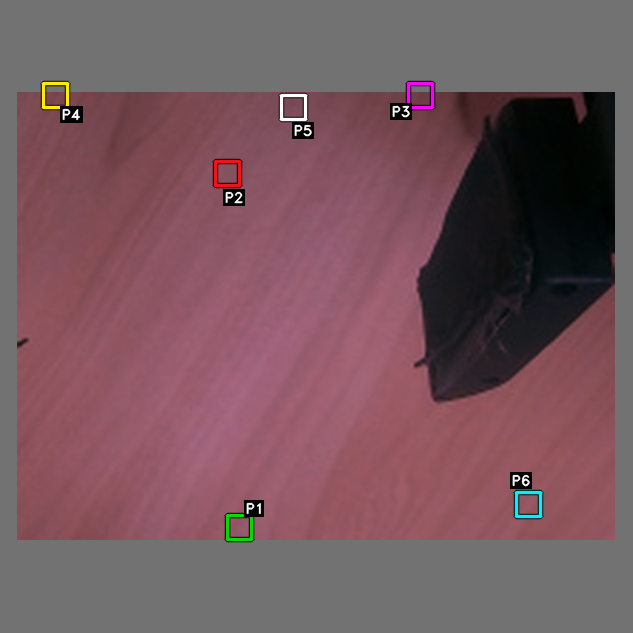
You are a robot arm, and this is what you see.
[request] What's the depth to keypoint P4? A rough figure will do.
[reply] 15 centimetres.
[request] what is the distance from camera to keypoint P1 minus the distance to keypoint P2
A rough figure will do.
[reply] 5 centimetres.
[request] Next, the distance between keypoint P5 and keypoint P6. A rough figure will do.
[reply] 19 centimetres.
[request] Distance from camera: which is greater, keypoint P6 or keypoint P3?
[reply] Keypoint P6.
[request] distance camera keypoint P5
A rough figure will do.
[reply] 17 centimetres.
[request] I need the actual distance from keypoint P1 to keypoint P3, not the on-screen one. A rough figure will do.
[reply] 16 centimetres.
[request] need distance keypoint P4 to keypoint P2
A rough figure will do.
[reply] 5 centimetres.
